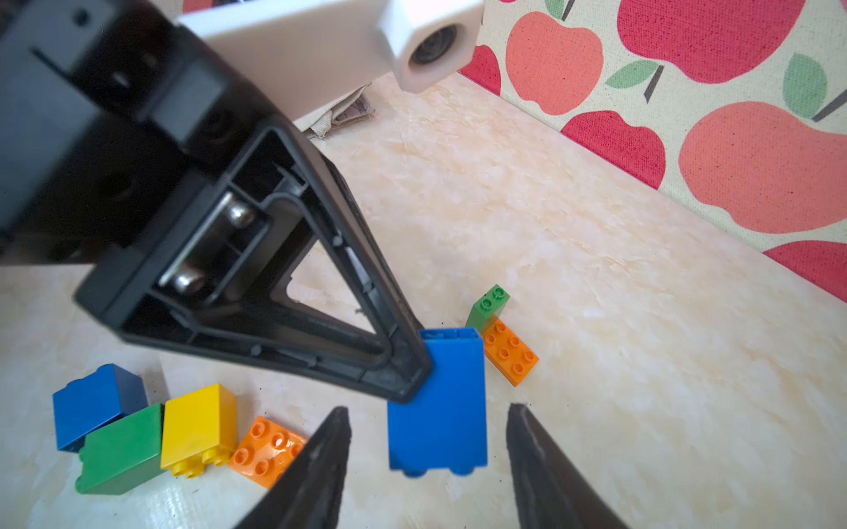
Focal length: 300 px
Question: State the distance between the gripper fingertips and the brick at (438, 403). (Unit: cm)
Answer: About 1.2 centimeters.

